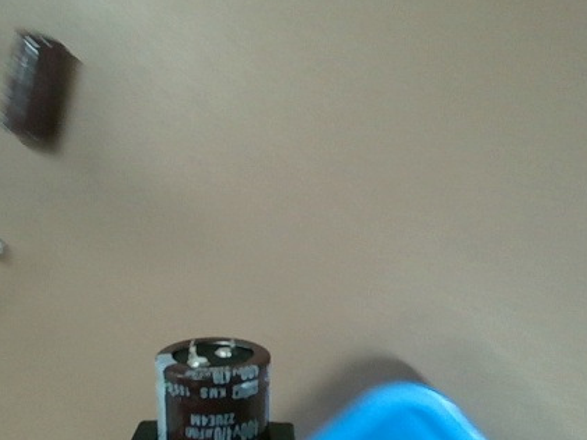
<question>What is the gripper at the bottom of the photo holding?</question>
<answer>A brown capacitor</answer>
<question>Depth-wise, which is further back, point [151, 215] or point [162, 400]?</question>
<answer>Point [151, 215] is farther.</answer>
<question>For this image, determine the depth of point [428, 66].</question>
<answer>Its depth is about 13.7 inches.</answer>
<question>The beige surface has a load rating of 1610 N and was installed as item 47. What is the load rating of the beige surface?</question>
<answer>1610 N</answer>
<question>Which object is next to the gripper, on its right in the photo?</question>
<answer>A blue plastic object, possibly a bin, is next to the gripper on its right.</answer>
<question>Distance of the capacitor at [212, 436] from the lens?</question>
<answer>Maybe 5.0 inches.</answer>
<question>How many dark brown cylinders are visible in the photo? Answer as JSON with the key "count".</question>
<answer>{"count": 2}</answer>
